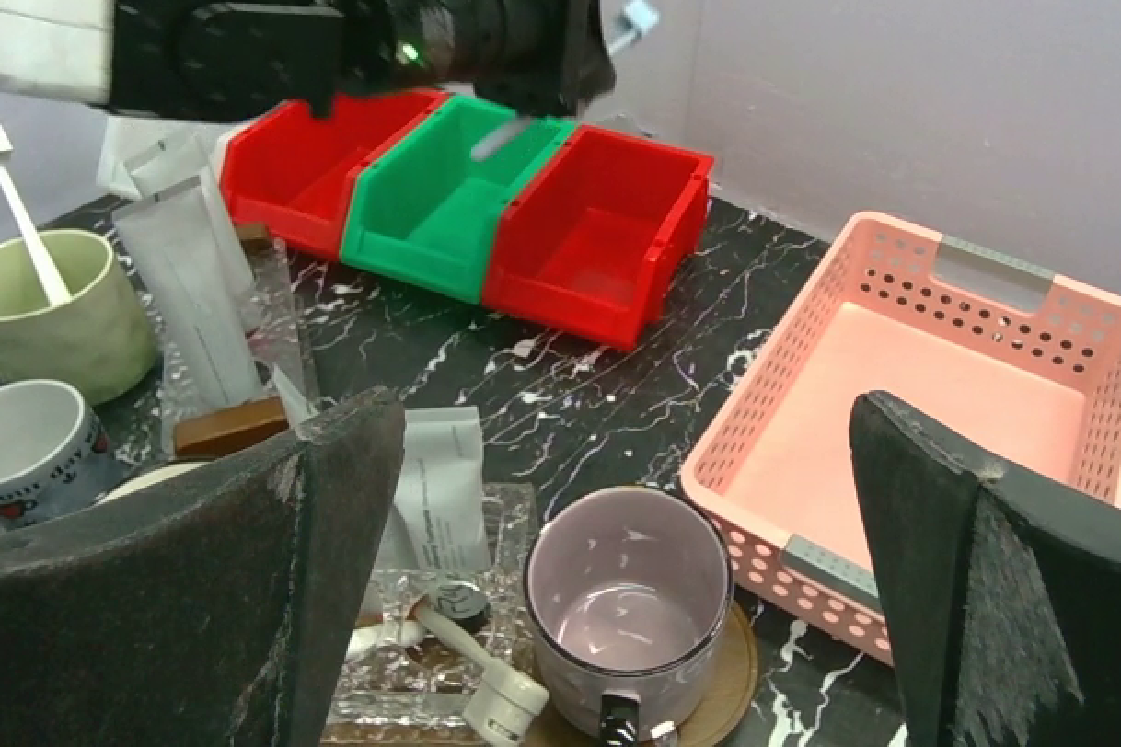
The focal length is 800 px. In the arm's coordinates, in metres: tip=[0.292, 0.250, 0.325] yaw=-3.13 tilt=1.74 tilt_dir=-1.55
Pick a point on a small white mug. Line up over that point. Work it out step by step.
Small white mug: pixel (21, 460)
Going straight down, the gripper lands: below the picture
Gap right in the picture ≈ -0.324 m
Gap up in the picture ≈ 0.169 m
Picture right, in the arm's axes = (cos(yaw), sin(yaw)) = (cos(-3.13), sin(-3.13)) = (-1.000, -0.012)
Picture up, in the arm's axes = (-sin(yaw), cos(yaw)) = (0.012, -1.000)
Move = gap right × picture right + gap up × picture up = -0.324 × (-1.000, -0.012) + 0.169 × (0.012, -1.000) = (0.326, -0.165) m
Target = tip + move = (0.292, 0.250) + (0.326, -0.165) = (0.618, 0.085) m
Distance to move = √(0.326² + (-0.165)²) = 0.365 m
Lined up to begin with (within 0.02 m)? 0.365 ≥ 0.02, so no
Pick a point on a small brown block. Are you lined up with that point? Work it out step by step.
Small brown block: pixel (231, 429)
Going straight down, the gripper lands: below the picture
Gap right in the picture ≈ -0.215 m
Gap up in the picture ≈ 0.183 m
Picture right, in the arm's axes = (cos(yaw), sin(yaw)) = (cos(-3.13), sin(-3.13)) = (-1.000, -0.012)
Picture up, in the arm's axes = (-sin(yaw), cos(yaw)) = (0.012, -1.000)
Move = gap right × picture right + gap up × picture up = -0.215 × (-1.000, -0.012) + 0.183 × (0.012, -1.000) = (0.217, -0.180) m
Target = tip + move = (0.292, 0.250) + (0.217, -0.180) = (0.509, 0.070) m
Distance to move = √(0.217² + (-0.180)²) = 0.282 m
Lined up (within 0.02 m)? 0.282 ≥ 0.02, so no
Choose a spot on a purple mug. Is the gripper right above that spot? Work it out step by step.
Purple mug: pixel (626, 558)
Going straight down, the gripper lands: below the picture
Gap right in the picture ≈ -0.001 m
Gap up in the picture ≈ 0.118 m
Picture right, in the arm's axes = (cos(yaw), sin(yaw)) = (cos(-3.13), sin(-3.13)) = (-1.000, -0.012)
Picture up, in the arm's axes = (-sin(yaw), cos(yaw)) = (0.012, -1.000)
Move = gap right × picture right + gap up × picture up = -0.001 × (-1.000, -0.012) + 0.118 × (0.012, -1.000) = (0.002, -0.118) m
Target = tip + move = (0.292, 0.250) + (0.002, -0.118) = (0.294, 0.132) m
Distance to move = √(0.002² + (-0.118)²) = 0.118 m
Lined up (within 0.02 m)? 0.118 ≥ 0.02, so no
